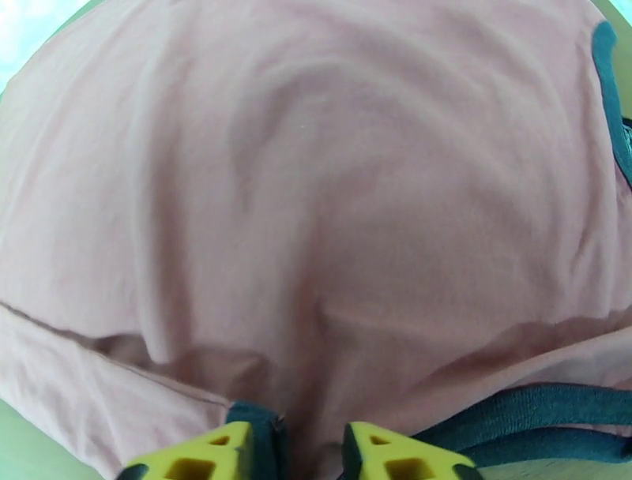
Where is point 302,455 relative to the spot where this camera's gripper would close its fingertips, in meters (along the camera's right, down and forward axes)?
(-0.004, 0.027, 0.024)

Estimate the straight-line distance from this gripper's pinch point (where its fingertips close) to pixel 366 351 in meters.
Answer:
0.036

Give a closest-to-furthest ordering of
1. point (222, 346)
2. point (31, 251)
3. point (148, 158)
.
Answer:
1. point (222, 346)
2. point (148, 158)
3. point (31, 251)

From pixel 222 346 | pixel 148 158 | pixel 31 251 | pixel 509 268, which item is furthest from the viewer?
pixel 31 251

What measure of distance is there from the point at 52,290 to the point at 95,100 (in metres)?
0.137

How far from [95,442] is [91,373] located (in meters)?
0.045

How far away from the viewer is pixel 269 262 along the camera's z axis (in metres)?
0.130

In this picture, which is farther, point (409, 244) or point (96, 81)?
point (96, 81)

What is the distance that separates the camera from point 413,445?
7.1 centimetres

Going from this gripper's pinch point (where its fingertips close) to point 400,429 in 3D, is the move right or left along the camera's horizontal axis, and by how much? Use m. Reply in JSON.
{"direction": "right", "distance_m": 0.030}

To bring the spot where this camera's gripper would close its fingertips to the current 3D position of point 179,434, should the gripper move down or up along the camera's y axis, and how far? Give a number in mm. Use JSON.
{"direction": "down", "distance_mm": 30}

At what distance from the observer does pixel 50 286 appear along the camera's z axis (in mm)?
164

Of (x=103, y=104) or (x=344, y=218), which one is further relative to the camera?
(x=103, y=104)

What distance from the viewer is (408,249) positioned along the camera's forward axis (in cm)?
11.9

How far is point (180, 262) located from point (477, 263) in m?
0.123

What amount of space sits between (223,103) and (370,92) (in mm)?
72

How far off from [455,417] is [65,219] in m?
0.233

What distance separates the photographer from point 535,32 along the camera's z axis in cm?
11.6

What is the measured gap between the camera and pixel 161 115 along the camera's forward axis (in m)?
0.158

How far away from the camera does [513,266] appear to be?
0.355 ft

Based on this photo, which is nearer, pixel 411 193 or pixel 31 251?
pixel 411 193

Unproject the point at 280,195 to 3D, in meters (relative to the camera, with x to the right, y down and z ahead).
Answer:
(-0.011, -0.026, 0.134)

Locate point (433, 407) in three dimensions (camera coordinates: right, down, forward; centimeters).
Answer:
(4.3, 5.1, 10.0)

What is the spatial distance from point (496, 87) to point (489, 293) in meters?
0.096

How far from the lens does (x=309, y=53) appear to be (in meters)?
0.143

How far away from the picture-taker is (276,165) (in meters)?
0.136

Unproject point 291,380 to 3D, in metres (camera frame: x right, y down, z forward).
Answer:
(-0.006, 0.045, 0.120)
